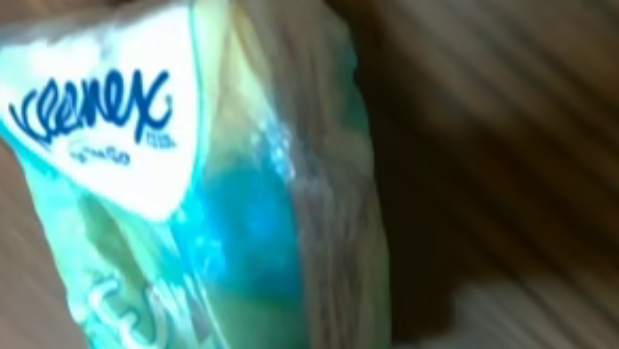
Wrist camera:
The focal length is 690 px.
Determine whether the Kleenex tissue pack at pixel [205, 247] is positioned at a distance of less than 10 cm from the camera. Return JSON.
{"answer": true}
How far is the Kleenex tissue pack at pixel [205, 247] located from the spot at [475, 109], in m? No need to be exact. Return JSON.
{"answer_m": 0.04}
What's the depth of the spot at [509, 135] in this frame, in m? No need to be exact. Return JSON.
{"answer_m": 0.09}
